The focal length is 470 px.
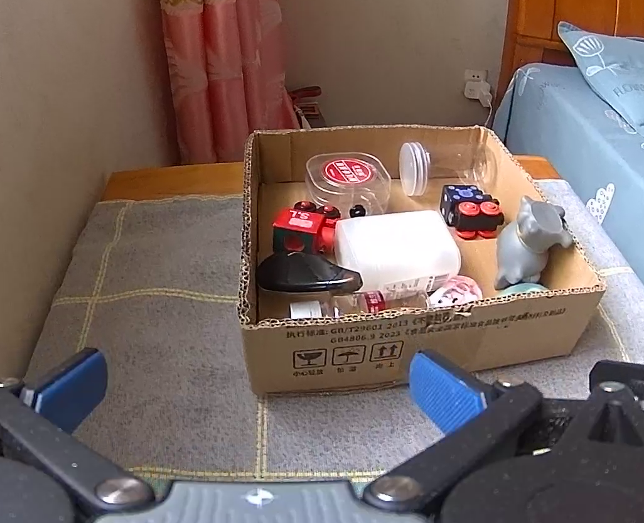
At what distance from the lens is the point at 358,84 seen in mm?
1422

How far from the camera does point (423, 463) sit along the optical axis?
6.9 centimetres

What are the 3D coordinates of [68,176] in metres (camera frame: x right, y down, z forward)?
(-0.253, -0.085, 0.417)

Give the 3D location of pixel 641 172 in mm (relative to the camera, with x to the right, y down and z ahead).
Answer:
(661, -169, 781)

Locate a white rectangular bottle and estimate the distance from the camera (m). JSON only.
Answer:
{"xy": [395, 247], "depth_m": 0.323}

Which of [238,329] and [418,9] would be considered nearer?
[238,329]

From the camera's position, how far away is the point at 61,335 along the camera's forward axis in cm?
33.6

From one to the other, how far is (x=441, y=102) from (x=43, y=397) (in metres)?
1.58

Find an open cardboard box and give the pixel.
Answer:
(415,348)

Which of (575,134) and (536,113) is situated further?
(536,113)

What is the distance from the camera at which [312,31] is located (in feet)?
4.23

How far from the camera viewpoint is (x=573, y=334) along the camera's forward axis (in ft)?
1.02

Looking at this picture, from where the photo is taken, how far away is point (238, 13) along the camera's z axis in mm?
708

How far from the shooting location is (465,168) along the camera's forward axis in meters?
0.49

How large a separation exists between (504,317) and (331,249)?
152 millimetres

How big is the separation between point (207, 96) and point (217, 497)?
76.9 cm

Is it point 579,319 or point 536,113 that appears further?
point 536,113

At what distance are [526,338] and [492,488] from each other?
10.68 inches

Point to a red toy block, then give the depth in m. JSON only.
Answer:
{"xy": [301, 225], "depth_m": 0.368}

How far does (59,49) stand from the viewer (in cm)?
37.5
